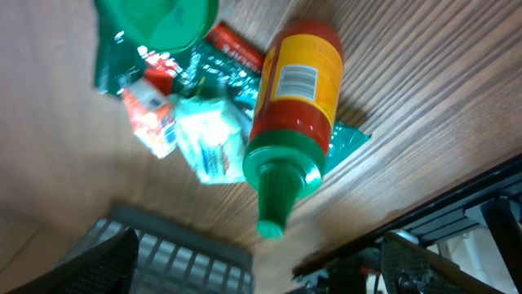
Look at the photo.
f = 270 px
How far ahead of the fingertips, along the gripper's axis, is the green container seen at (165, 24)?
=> around 4.1 inches
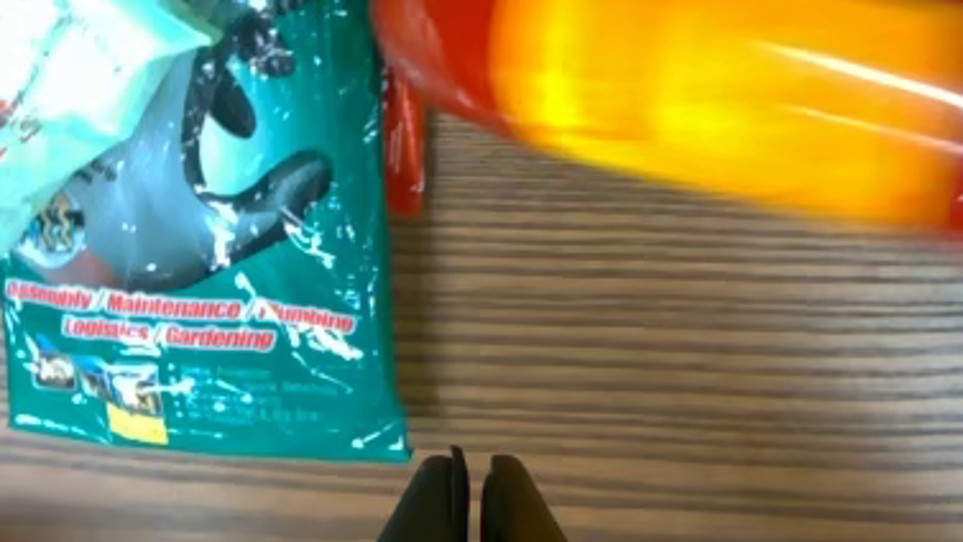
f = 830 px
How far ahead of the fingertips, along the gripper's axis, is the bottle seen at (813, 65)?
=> around 1.8 inches
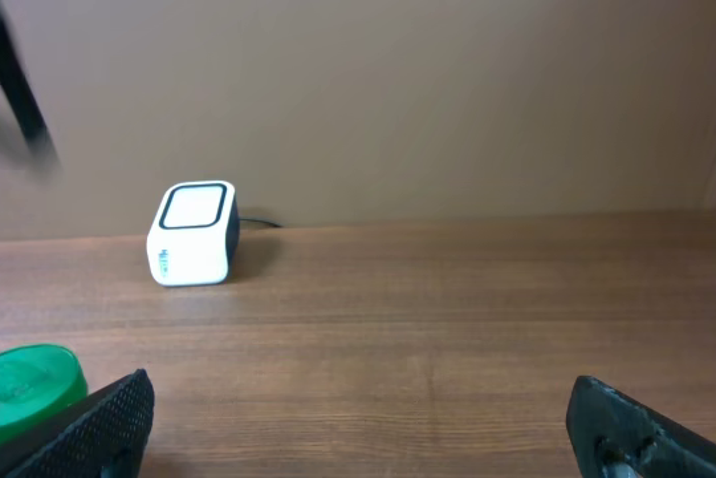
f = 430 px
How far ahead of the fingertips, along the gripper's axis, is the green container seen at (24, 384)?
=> around 4.5 inches
